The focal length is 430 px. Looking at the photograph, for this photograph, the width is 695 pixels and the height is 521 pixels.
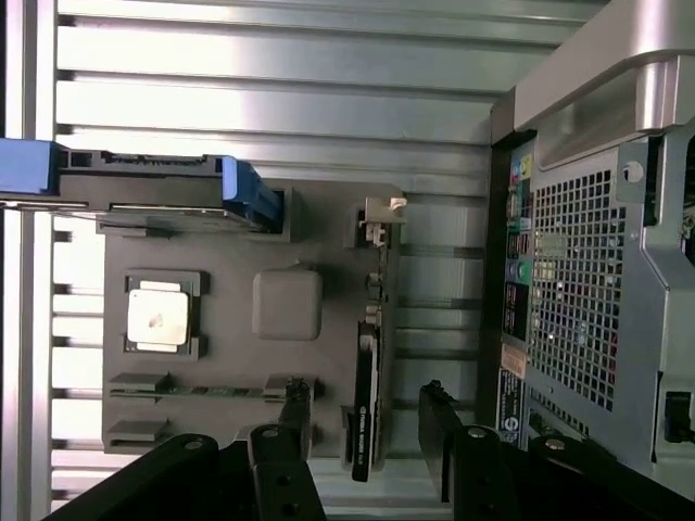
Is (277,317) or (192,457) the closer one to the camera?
(192,457)

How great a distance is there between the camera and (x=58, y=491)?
12.96 inches

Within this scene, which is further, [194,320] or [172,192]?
[194,320]

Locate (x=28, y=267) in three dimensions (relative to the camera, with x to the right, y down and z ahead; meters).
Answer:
(-0.241, 0.002, 0.320)

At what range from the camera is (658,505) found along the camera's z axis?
0.075 metres

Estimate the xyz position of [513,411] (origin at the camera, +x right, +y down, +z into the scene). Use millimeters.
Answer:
(124, 109, 316)

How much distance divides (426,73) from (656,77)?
18.3 centimetres

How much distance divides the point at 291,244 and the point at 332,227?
0.033m

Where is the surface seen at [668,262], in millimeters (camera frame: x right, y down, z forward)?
(129, -1, 170)

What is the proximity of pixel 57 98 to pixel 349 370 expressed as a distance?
30.2 centimetres

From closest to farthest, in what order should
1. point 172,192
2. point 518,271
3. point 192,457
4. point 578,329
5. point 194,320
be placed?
point 192,457 < point 172,192 < point 578,329 < point 518,271 < point 194,320

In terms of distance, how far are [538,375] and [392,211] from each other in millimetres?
144

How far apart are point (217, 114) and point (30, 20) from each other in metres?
0.156

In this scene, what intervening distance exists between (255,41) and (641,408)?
1.081 ft

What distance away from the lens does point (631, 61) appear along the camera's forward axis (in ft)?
0.551

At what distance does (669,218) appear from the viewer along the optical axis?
17.5 cm

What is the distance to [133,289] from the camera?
30.1cm

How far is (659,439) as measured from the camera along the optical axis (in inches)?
6.44

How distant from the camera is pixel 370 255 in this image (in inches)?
12.67

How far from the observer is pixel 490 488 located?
0.079 metres

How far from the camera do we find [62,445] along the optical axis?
1.075 ft

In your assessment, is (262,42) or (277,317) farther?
(262,42)

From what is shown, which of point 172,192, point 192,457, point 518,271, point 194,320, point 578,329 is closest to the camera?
point 192,457
